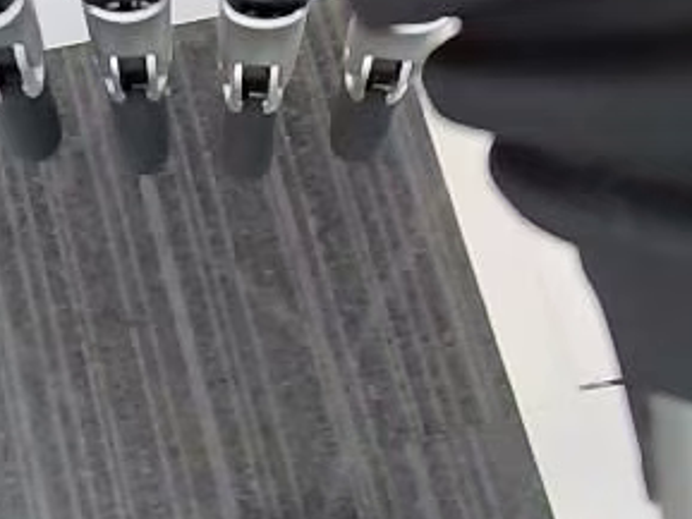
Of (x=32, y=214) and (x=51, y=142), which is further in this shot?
(x=32, y=214)

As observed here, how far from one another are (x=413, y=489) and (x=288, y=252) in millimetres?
236

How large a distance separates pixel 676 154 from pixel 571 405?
589 millimetres

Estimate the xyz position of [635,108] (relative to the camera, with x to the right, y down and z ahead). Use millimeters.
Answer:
(18, -9, 50)

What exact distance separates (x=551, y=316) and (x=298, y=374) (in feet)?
0.700

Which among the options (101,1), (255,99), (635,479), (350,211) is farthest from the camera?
(350,211)

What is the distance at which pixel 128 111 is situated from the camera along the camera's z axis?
0.573 ft

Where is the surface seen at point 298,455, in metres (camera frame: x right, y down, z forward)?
(-0.040, 0.171, 0.636)

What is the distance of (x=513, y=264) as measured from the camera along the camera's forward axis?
0.650m

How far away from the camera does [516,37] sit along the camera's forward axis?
5.5cm

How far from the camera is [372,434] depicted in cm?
65.4

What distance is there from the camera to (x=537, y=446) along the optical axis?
2.197ft

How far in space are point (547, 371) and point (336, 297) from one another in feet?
0.613

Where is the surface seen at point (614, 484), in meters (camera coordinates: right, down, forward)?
(0.196, 0.167, 0.569)

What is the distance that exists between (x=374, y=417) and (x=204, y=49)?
37.5 centimetres

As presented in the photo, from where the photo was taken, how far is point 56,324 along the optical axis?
61.5cm

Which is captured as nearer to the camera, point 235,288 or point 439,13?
point 439,13

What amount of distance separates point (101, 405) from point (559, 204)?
23.83 inches

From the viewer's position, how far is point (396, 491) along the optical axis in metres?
0.647

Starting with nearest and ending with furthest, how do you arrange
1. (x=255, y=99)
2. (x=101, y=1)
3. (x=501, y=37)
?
1. (x=501, y=37)
2. (x=101, y=1)
3. (x=255, y=99)

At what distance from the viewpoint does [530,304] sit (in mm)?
637

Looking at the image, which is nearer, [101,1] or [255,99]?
[101,1]

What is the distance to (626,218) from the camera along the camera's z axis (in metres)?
0.056
